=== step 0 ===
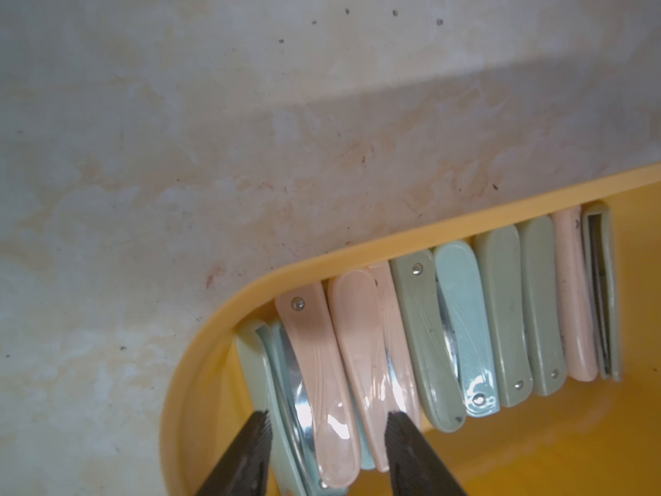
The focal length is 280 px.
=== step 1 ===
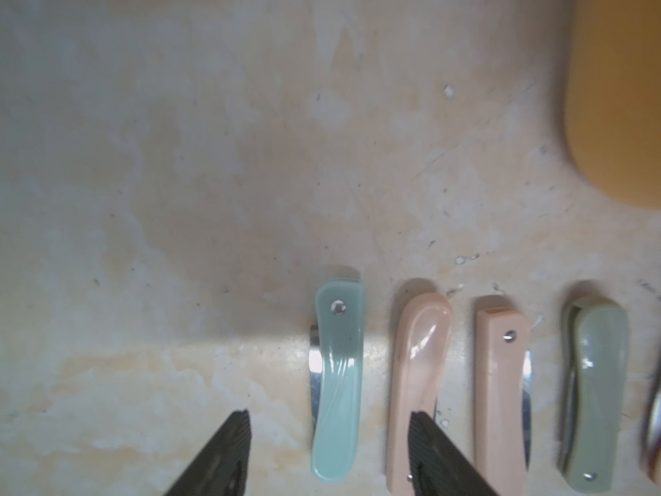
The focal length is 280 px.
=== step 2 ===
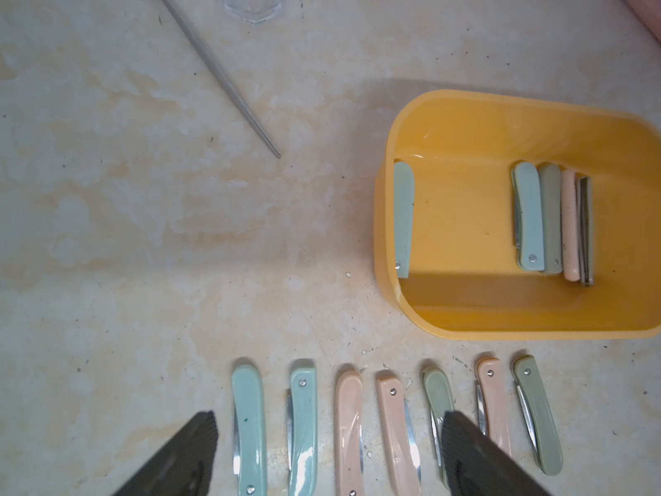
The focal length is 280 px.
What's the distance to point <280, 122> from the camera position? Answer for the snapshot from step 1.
Looking through the camera, point <280, 122> is about 10.8 cm away.
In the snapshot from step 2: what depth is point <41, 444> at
Relative to the camera, point <41, 444> sits at a depth of 18.7 cm.
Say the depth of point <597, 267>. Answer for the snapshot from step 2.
The camera is separated from point <597, 267> by 26.8 cm.
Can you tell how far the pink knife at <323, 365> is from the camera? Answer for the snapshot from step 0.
The pink knife at <323, 365> is at a depth of 11.6 cm.
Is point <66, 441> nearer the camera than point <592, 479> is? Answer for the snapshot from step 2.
yep
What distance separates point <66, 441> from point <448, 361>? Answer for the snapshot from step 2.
Measured point to point, point <66, 441> and point <448, 361> are 30.8 cm apart.
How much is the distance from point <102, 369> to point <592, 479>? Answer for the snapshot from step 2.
In the real scene, point <102, 369> and point <592, 479> are separated by 43.7 cm, point to point.
